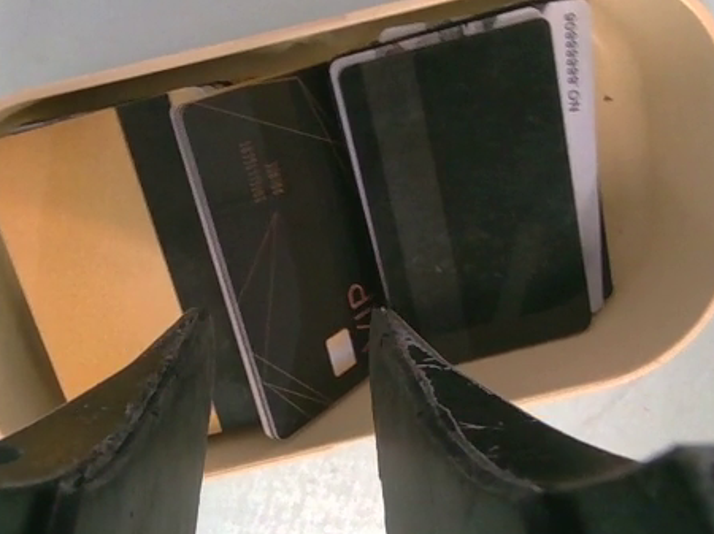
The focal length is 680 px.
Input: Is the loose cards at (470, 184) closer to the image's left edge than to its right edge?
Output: No
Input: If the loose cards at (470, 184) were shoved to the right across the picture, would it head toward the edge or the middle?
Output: The edge
